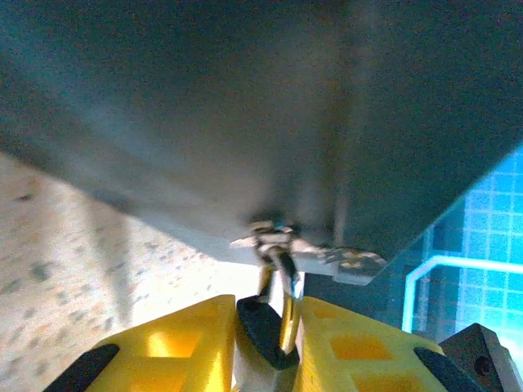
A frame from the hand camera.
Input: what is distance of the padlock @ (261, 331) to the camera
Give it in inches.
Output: Looking through the camera, the padlock @ (261, 331) is about 3.5 inches away.
